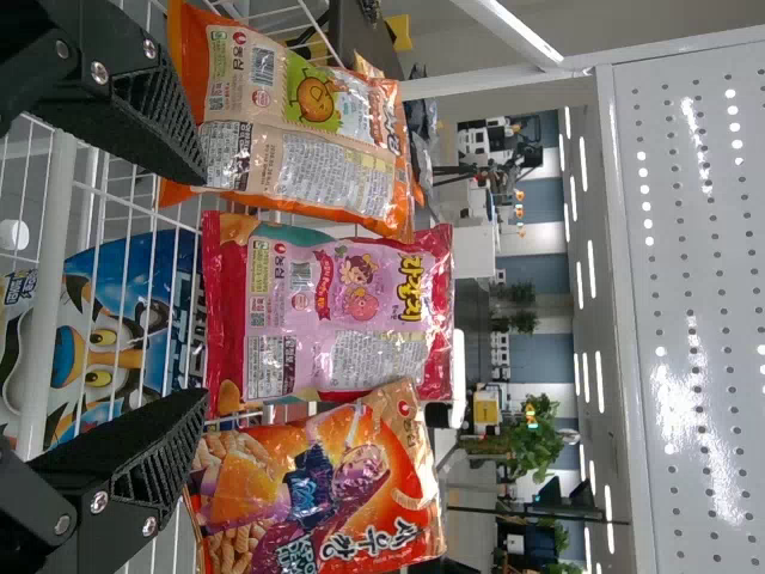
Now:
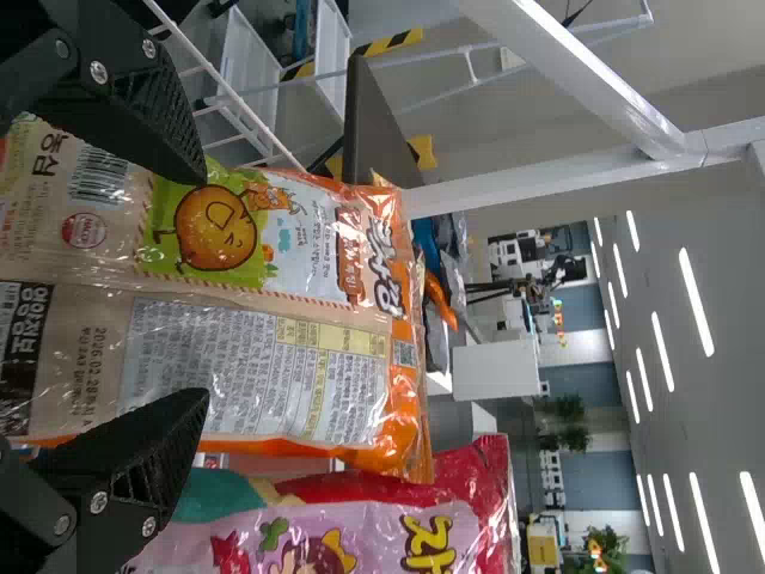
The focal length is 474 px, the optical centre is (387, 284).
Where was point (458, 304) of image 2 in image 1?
[425, 181]
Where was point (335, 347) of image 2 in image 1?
[369, 166]
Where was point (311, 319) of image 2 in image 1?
[358, 151]
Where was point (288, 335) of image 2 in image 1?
[349, 157]
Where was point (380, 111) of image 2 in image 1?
out of view
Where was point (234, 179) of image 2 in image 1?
[321, 74]
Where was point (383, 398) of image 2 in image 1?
[390, 195]
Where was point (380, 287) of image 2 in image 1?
[390, 138]
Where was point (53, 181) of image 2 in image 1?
[243, 72]
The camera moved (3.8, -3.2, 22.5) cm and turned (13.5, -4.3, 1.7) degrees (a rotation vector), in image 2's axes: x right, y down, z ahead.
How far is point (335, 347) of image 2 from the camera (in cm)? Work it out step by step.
Same point in image 1: (369, 166)
Lens distortion: small
Corrected for the turn = (369, 166) rotated by (-13.5, 4.3, -1.7) degrees = (403, 280)
Disparity in x = 403 - 335 = 68 px
Pixels from centre = 403 - 387 = 16 px
Depth = (focal length * move right - pixels from centre * move ahead) / disparity = (474 * 3.8 - 16 * 22.5) / 68 = (1801.2 - 360) / 68 = 1441.2 / 68 = 21.2 cm
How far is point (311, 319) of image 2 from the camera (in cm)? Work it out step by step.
Same point in image 1: (358, 151)
Lens distortion: small
Corrected for the turn = (358, 151) rotated by (-13.5, 4.3, -1.7) degrees = (392, 267)
Disparity in x = 392 - 311 = 81 px
Pixels from centre = 392 - 387 = 5 px
Depth = (focal length * move right - pixels from centre * move ahead) / disparity = (474 * 3.8 - 5 * 22.5) / 81 = (1801.2 - 112.5) / 81 = 1688.7 / 81 = 20.8 cm
